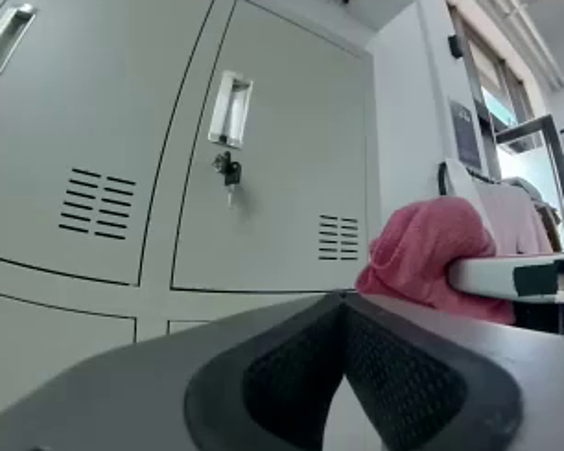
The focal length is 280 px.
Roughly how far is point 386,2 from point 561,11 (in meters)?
4.62

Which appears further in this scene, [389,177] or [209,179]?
[389,177]

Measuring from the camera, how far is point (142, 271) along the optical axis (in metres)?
0.28

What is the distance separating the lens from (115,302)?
0.27m

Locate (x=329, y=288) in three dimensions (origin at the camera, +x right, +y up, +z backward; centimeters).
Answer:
(6.1, -8.5, -37.3)

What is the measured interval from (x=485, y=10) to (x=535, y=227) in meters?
3.87

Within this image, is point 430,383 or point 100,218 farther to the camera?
point 100,218

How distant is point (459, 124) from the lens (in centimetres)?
144.3

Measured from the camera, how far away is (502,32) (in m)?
2.64

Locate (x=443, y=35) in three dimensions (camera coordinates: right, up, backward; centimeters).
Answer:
(123.7, 145.9, -158.9)

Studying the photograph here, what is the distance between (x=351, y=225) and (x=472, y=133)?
172.7 cm

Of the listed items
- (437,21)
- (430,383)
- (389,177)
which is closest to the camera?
(430,383)

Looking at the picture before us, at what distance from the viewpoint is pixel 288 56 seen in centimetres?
38.2

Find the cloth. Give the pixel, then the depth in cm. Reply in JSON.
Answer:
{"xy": [428, 247], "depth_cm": 16.7}

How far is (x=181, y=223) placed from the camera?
30.2 cm

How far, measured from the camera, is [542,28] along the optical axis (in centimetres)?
252.6

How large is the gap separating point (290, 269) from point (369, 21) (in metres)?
1.42

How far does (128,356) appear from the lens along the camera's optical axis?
76 millimetres
